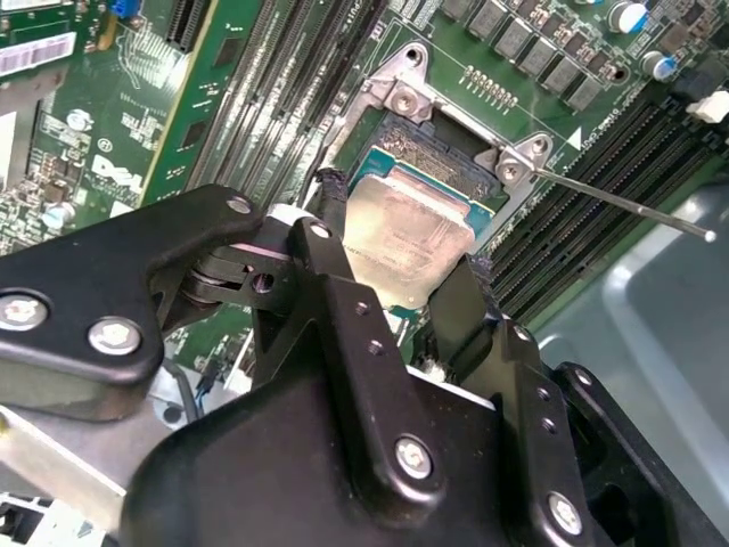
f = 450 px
Give the pixel coordinates of the cpu.
(399, 244)
Please identify which of point (566, 310) and point (121, 262) is nearest the camera.
point (121, 262)
